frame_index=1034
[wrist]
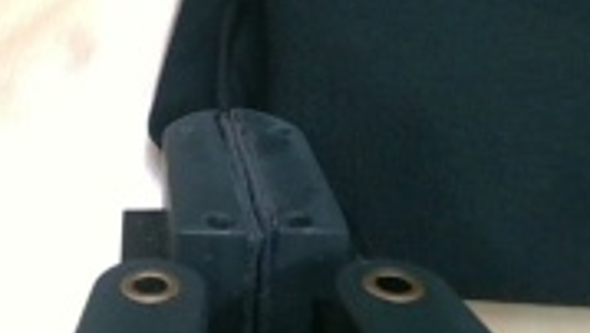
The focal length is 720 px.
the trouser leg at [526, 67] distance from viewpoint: 129 mm.
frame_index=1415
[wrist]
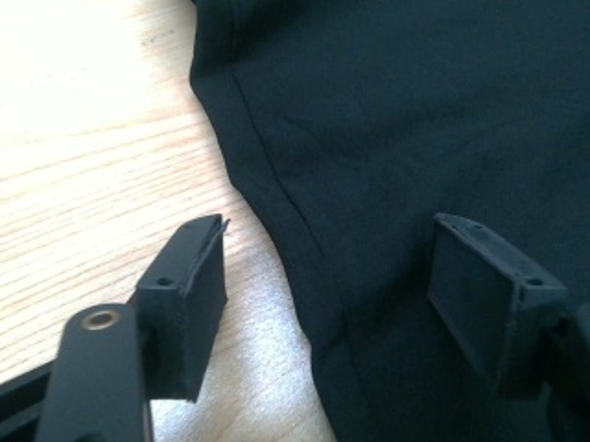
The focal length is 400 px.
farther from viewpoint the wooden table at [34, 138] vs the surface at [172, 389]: The wooden table at [34, 138].
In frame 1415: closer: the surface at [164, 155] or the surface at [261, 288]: The surface at [261, 288].
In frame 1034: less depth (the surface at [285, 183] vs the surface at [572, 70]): The surface at [285, 183].
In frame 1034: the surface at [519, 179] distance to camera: 119 mm.
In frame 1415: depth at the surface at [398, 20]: 144 mm.
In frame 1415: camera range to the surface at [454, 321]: 84 mm.
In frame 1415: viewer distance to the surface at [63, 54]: 156 mm.
